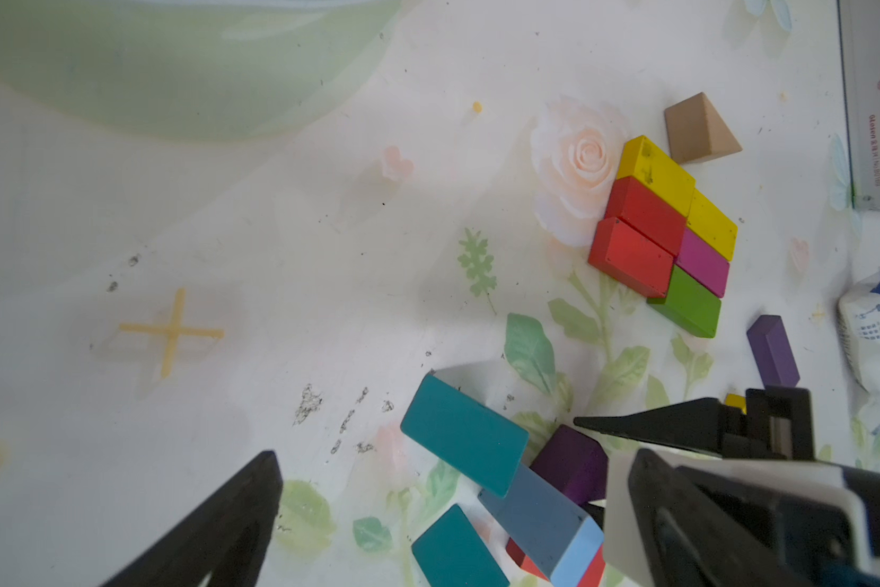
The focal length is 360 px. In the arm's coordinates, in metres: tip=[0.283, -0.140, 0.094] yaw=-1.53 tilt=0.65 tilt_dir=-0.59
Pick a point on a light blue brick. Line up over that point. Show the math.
Light blue brick: at (550, 527)
Going straight down, the gripper lands at: (386, 388)
Gap right in the image ≈ 0.062 m
Gap up in the image ≈ -0.053 m
Image right, in the arm's axes = (cos(yaw), sin(yaw)) = (cos(-1.53), sin(-1.53)) = (0.041, -0.999)
Image up, in the arm's axes = (-sin(yaw), cos(yaw)) = (0.999, 0.041)
Move = gap right * image right + gap up * image up = 0.062 * (0.041, -0.999) + (-0.053) * (0.999, 0.041) = (-0.050, -0.064) m
Goal = tip + move = (0.283, -0.140) + (-0.050, -0.064) = (0.233, -0.204) m
Distance to move = sqrt((-0.050)^2 + (-0.064)^2) = 0.081 m
Lined up already (within 0.02 m)? 0.081 >= 0.02, so no
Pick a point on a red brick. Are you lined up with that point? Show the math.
Red brick: at (627, 255)
Going straight down, the gripper lands at: (386, 388)
Gap right in the image ≈ 0.155 m
Gap up in the image ≈ 0.065 m
Image right, in the arm's axes = (cos(yaw), sin(yaw)) = (cos(-1.53), sin(-1.53)) = (0.041, -0.999)
Image up, in the arm's axes = (-sin(yaw), cos(yaw)) = (0.999, 0.041)
Move = gap right * image right + gap up * image up = 0.155 * (0.041, -0.999) + 0.065 * (0.999, 0.041) = (0.071, -0.152) m
Goal = tip + move = (0.283, -0.140) + (0.071, -0.152) = (0.354, -0.292) m
Distance to move = sqrt(0.071^2 + (-0.152)^2) = 0.168 m
Lined up (within 0.02 m)? 0.168 >= 0.02, so no
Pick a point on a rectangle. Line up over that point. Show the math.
Rectangle: at (447, 421)
Going straight down, the gripper lands at: (386, 388)
Gap right in the image ≈ 0.025 m
Gap up in the image ≈ -0.014 m
Image right, in the arm's axes = (cos(yaw), sin(yaw)) = (cos(-1.53), sin(-1.53)) = (0.041, -0.999)
Image up, in the arm's axes = (-sin(yaw), cos(yaw)) = (0.999, 0.041)
Move = gap right * image right + gap up * image up = 0.025 * (0.041, -0.999) + (-0.014) * (0.999, 0.041) = (-0.013, -0.026) m
Goal = tip + move = (0.283, -0.140) + (-0.013, -0.026) = (0.270, -0.166) m
Distance to move = sqrt((-0.013)^2 + (-0.026)^2) = 0.029 m
Lined up already (within 0.02 m)? 0.029 >= 0.02, so no
